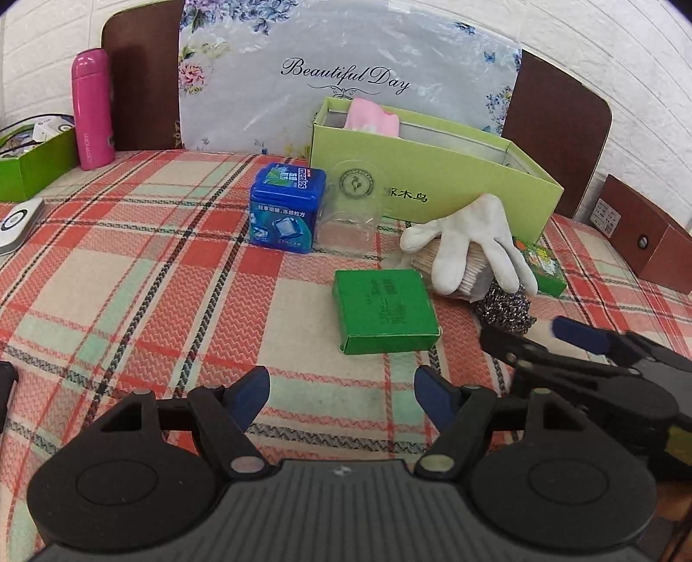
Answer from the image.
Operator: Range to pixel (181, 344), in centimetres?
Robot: 18.4
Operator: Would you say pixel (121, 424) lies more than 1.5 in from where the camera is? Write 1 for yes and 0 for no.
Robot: 1
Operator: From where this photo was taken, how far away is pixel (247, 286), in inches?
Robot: 9.0
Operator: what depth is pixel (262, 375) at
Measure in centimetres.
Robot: 13.0
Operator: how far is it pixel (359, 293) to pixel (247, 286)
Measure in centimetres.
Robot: 8.2
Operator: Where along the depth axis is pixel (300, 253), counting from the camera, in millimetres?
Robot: 264
